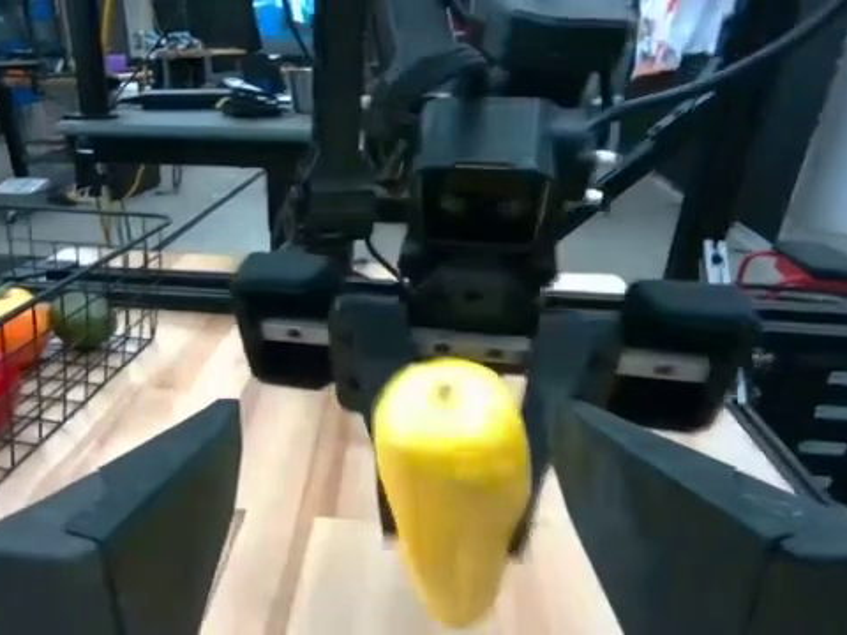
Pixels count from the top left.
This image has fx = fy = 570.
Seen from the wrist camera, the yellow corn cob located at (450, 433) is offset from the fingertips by 0.015 m to the right.
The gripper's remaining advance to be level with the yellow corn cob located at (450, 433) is 0.025 m.
